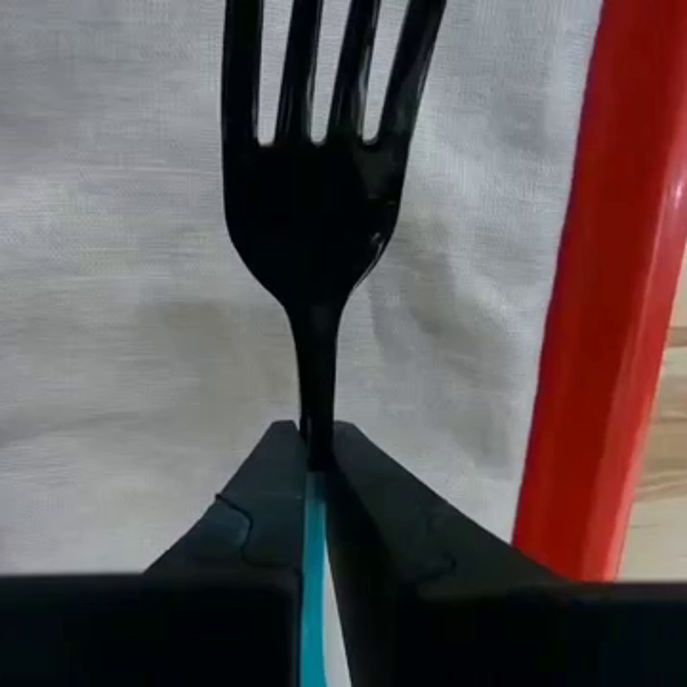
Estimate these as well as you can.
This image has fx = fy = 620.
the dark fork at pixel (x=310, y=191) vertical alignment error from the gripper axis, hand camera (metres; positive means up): +0.046
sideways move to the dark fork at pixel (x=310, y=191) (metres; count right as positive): -0.004
